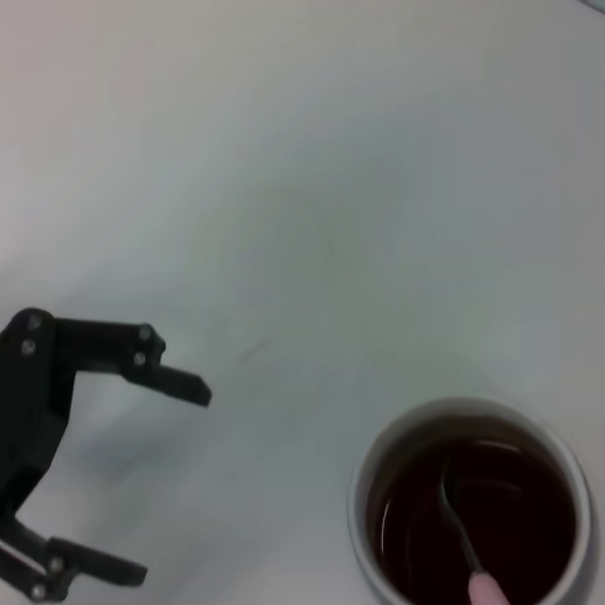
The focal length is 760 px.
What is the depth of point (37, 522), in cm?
38.2
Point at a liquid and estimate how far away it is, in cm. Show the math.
Location: (513, 504)
Endpoints: (377, 523), (574, 523)
Size in the image = 574 - 377 = 197 px
Physical size ≈ 7.9 cm
Depth = focal length × physical size / size in the image = 760 × 7.9 / 197 = 30.5 cm
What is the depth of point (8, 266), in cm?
45.4
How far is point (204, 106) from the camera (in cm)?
47.2
